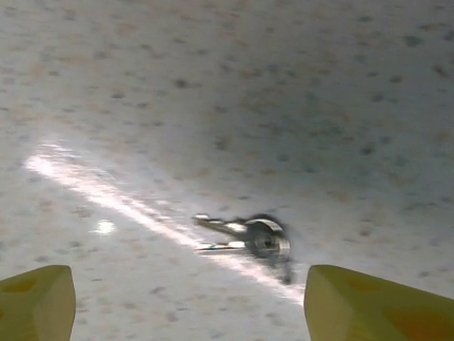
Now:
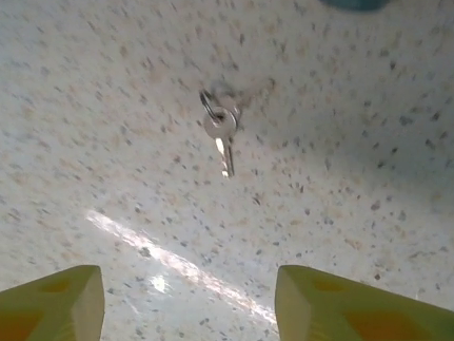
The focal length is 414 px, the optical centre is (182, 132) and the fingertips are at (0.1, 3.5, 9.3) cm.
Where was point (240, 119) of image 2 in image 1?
[200, 41]
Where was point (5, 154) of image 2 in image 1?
out of view
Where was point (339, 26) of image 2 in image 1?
out of view
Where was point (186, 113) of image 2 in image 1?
[129, 34]
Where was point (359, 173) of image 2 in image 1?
[351, 109]
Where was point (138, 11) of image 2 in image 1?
out of view
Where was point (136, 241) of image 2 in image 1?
[67, 199]
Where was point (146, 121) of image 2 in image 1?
[76, 46]
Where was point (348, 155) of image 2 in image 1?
[338, 86]
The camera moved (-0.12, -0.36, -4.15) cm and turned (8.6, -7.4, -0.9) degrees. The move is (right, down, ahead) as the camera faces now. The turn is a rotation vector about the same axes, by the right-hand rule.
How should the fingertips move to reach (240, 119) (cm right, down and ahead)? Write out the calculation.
Same point in image 1: (200, 41)
Lens distortion: small
With the camera's turn undone = (200, 41) rotated by (-8.6, 7.4, 0.9) degrees = (254, 104)
Shift in y = 104 − 119 = -15 px
Pixels from centre = 104 − 132 = -28 px
Depth = (focal length × move down − pixels from centre × move ahead) ÷ shift = (414 × (-0.36) − (-28) × (-4.15)) ÷ (-15) = (-149.04 − 116.2) ÷ (-15) = -265.24 ÷ (-15) = 17.7 cm
Right of the camera = (x − centre x) × depth ÷ focal length = (240 − 182) × 17.7 ÷ 414 = 2.5 cm
Down from the camera = (y − centre y) × depth ÷ focal length = (119 − 132) × 17.7 ÷ 414 = -0.6 cm
From the fingertips = (right, down, depth) − fingertips = (2.5, -0.6, 17.7) − (0.1, 3.5, 9.3) = (2.4, -4.1, 8.4) cm
Would closing now pinch that exact spot? no
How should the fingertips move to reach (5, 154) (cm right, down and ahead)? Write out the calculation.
Same point in image 1: out of view, so can't triangulate
Estimated depth ≈ 22.4 cm
Right of the camera = (x − centre x) × depth ÷ focal length = (5 − 182) × 22.4 ÷ 414 = -9.6 cm
Down from the camera = (y − centre y) × depth ÷ focal length = (154 − 132) × 22.4 ÷ 414 = 1.2 cm
From the fingertips = (right, down, depth) − fingertips = (-9.6, 1.2, 22.4) − (0.1, 3.5, 9.3) = (-9.7, -2.3, 13.1) cm
Would closing now pinch that exact spot? no
